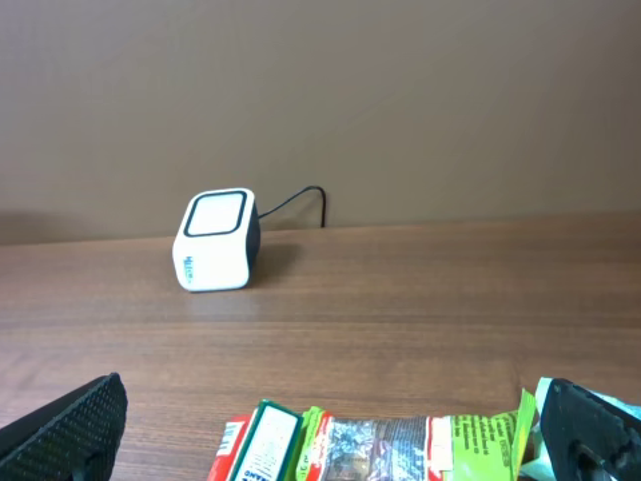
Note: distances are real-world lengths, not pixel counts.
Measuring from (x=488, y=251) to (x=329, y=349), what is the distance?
0.242 meters

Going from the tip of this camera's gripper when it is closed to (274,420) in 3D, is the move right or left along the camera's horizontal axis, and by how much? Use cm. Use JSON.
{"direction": "left", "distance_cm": 3.3}

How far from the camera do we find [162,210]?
2.270 ft

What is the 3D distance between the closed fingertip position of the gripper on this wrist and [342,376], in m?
0.280

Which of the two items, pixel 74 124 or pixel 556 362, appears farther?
pixel 74 124

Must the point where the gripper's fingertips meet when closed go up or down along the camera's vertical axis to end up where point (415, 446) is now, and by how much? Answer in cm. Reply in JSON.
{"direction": "down", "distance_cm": 8.5}

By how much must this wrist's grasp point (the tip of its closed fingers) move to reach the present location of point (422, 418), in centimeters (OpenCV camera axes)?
(6.2, 7.9, 17.8)

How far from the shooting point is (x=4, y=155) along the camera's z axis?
694 millimetres

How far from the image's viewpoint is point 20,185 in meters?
0.716

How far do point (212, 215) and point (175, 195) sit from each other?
0.552ft

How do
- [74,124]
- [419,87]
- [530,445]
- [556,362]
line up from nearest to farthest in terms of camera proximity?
[530,445] < [556,362] < [419,87] < [74,124]

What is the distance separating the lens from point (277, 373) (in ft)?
1.242

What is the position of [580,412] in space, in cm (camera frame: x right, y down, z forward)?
(4.9, 3.2, 7.9)

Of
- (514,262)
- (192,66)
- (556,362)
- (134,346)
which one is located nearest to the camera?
(556,362)

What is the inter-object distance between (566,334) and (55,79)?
2.338 ft

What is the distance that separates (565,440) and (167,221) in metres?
0.685

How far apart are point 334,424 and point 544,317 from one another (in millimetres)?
231

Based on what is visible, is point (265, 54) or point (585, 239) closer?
point (585, 239)

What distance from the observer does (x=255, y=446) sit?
27.0cm

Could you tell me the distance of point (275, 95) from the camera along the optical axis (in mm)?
576

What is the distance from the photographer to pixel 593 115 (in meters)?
0.519

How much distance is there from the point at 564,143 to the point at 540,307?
0.253 metres

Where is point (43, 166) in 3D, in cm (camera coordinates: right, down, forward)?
(-43.7, -11.7, 69.2)

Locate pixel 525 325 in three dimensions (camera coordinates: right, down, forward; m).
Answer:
(0.186, 0.077, 0.387)

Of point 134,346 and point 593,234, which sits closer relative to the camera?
point 134,346

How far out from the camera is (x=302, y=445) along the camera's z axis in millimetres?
280

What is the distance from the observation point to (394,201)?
2.024 feet
